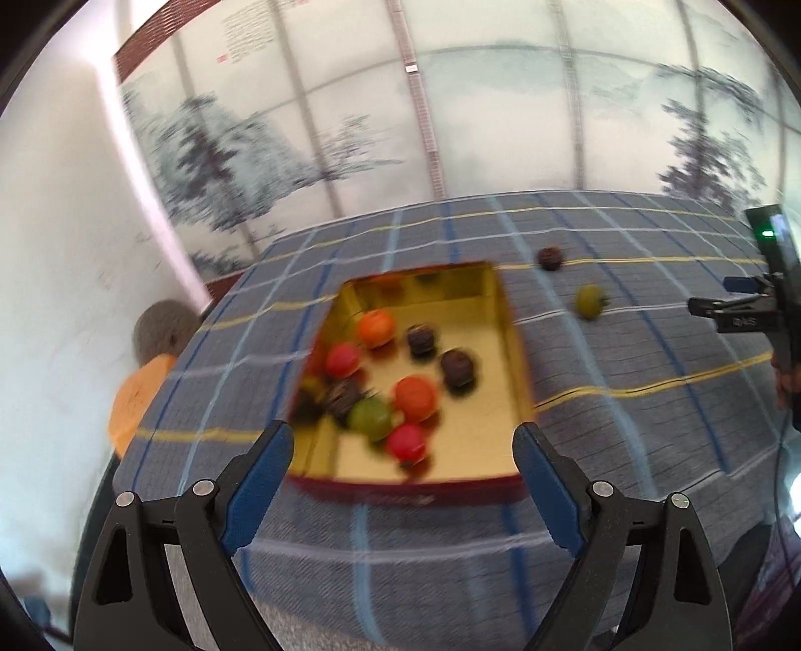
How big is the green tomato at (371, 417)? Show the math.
Real span ≈ 3.4 cm
Edge pixels: (353, 406), (391, 429)
Span in the image = √((391 − 353)² + (429 − 406)²) = 44 px
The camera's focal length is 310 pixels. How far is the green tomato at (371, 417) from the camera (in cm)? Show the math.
Distance = focal length × real span ÷ span in the image = 310 × 3.4 ÷ 44 = 24.0 cm
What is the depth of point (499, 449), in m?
0.21
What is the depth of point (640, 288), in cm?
30.2
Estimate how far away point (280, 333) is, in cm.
39.3
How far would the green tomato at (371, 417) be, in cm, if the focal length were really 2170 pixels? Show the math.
Distance = focal length × real span ÷ span in the image = 2170 × 3.4 ÷ 44 = 167.7 cm
